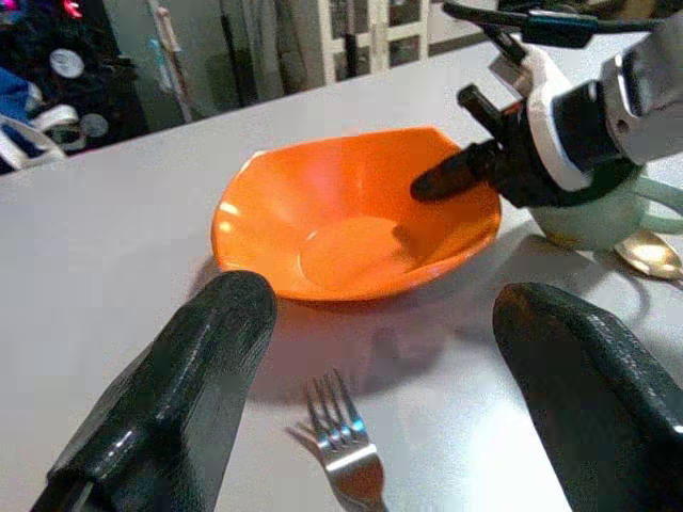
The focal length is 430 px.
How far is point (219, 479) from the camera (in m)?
0.074
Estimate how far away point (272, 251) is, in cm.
32.0
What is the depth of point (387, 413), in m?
0.227
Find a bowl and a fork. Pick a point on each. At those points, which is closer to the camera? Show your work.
Bowl: pixel (318, 216), depth ≈ 35.9 cm
Fork: pixel (352, 463), depth ≈ 20.6 cm
Depths: 20.6 < 35.9
Answer: fork
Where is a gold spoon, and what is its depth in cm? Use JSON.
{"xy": [644, 250], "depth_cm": 31.0}
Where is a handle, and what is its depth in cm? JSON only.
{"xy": [665, 194], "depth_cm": 25.3}
